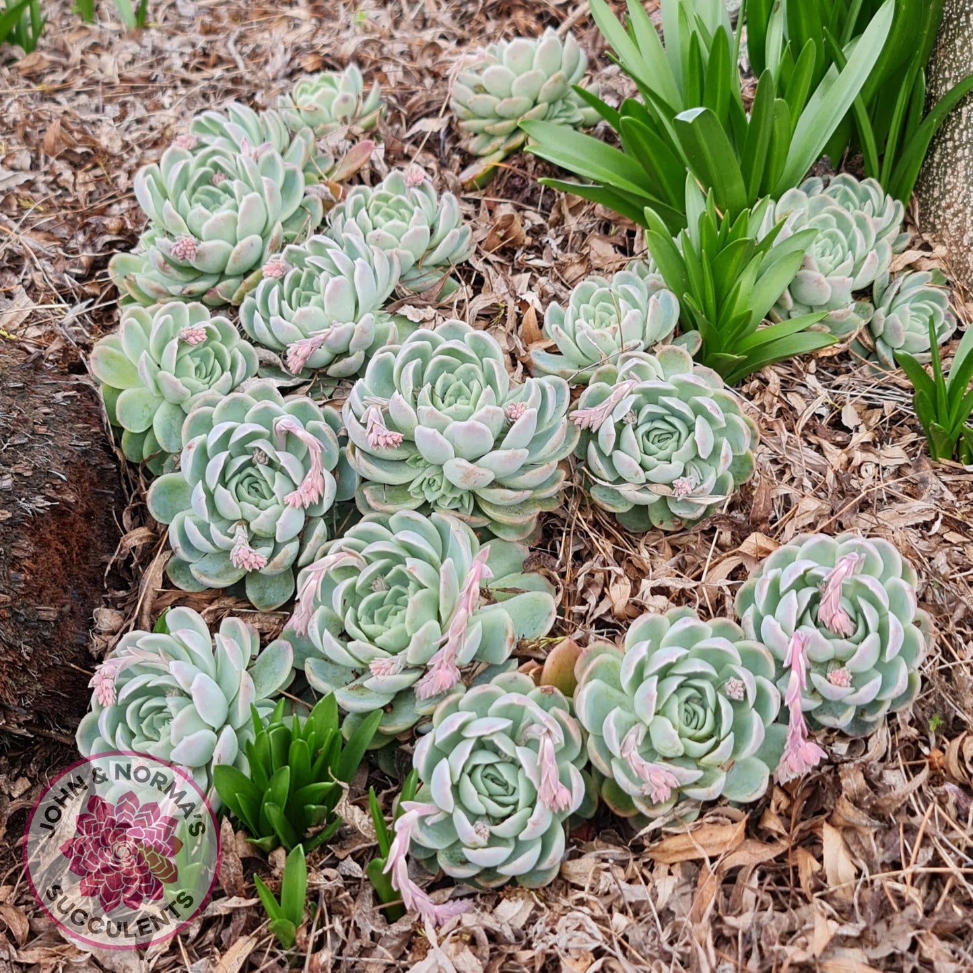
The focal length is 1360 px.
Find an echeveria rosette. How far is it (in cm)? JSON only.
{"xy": [411, 613], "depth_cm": 88.5}
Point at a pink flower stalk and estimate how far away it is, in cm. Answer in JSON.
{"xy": [454, 633], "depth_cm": 86.3}
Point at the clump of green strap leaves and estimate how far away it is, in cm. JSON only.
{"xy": [732, 284], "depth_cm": 102.0}
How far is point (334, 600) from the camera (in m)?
0.900
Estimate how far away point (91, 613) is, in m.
0.996
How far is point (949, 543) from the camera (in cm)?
97.7
